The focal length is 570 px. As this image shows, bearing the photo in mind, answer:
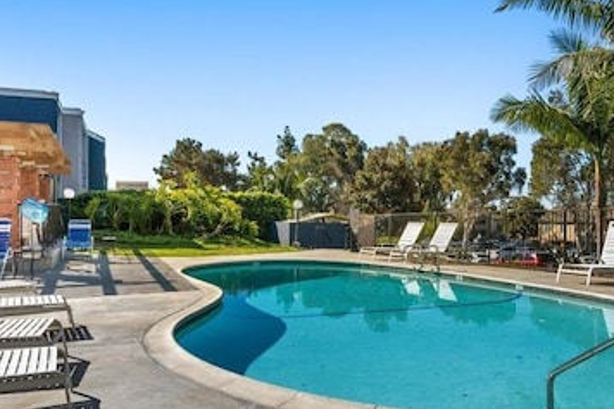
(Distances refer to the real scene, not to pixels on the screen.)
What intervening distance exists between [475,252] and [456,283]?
171 inches

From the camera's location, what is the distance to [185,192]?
979 inches

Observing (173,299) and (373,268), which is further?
(373,268)

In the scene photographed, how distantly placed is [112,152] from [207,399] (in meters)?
44.0

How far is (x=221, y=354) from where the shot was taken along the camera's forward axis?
23.3ft

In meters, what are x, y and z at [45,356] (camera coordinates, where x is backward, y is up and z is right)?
(-4.03, -1.07, -1.83)

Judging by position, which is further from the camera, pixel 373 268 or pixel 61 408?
pixel 373 268

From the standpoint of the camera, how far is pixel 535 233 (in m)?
22.9

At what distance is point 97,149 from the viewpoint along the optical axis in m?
41.3

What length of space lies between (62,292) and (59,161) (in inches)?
309

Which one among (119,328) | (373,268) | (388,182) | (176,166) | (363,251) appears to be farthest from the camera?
(176,166)

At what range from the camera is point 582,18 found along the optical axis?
37.7ft

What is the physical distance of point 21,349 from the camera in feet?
14.2

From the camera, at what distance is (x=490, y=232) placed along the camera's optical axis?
746 inches

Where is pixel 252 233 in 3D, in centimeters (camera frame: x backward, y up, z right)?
(-2639, -137, -248)

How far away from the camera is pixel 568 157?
4064 centimetres

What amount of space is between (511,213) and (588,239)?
363 cm

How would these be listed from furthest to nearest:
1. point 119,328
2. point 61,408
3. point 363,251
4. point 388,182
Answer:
point 388,182 > point 363,251 > point 119,328 > point 61,408

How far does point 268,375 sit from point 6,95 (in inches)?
1061

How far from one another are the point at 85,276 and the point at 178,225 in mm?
13208

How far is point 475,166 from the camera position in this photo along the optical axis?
33.8 metres

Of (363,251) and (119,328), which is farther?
(363,251)

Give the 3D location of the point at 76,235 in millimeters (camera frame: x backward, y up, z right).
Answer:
(-15153, -828, -6052)
